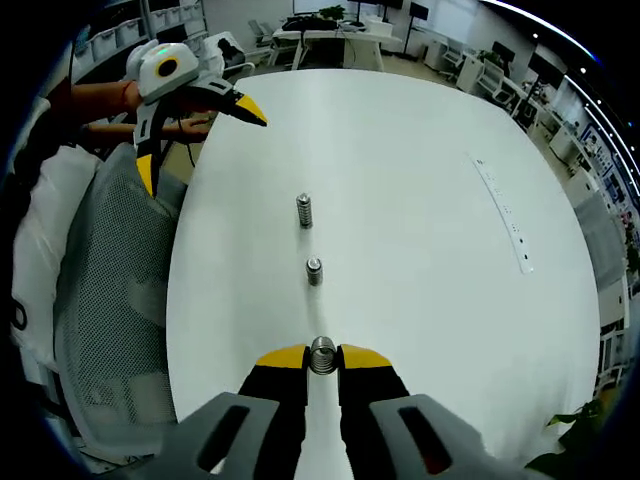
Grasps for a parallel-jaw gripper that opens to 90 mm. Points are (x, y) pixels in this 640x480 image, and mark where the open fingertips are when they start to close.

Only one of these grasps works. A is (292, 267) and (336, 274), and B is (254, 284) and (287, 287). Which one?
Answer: A

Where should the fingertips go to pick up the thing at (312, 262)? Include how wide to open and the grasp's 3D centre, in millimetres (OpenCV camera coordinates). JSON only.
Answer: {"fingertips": [[288, 283], [340, 263]], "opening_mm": 59, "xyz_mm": [-10, 27, 220]}

